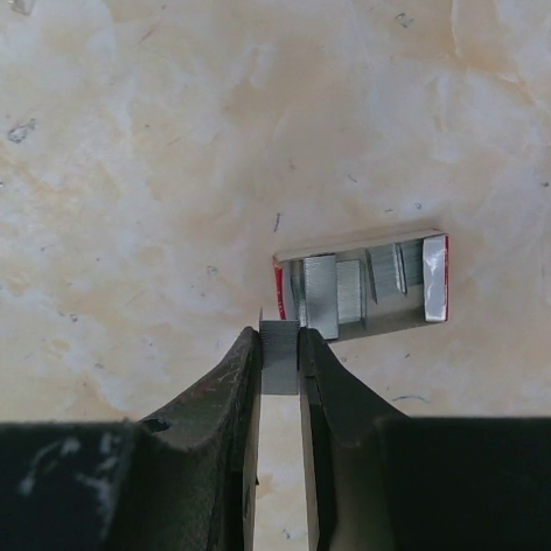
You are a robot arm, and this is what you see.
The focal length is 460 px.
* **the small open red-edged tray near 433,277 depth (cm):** 18
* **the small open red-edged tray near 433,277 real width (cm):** 4
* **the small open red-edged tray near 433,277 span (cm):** 7
